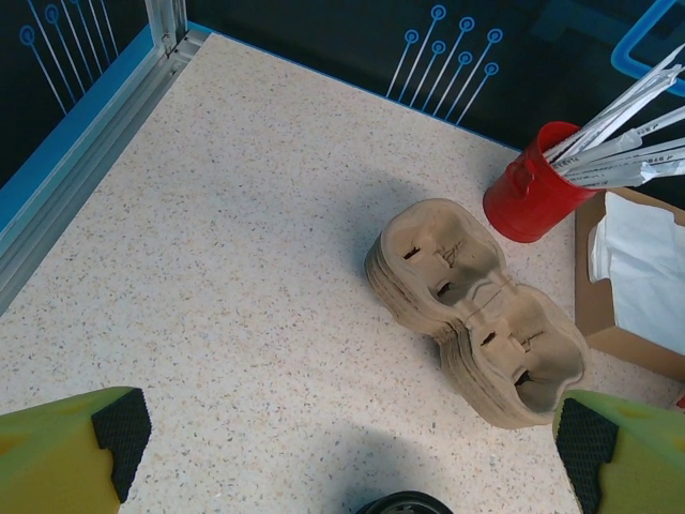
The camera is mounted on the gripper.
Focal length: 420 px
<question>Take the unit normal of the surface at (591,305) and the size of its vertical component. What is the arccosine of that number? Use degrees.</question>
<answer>87°.</answer>
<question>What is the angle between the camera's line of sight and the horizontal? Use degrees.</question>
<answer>60°.</answer>
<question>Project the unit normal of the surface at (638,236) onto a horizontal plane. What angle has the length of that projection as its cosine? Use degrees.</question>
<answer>83°.</answer>
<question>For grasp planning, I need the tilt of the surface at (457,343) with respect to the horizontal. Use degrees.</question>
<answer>87°.</answer>
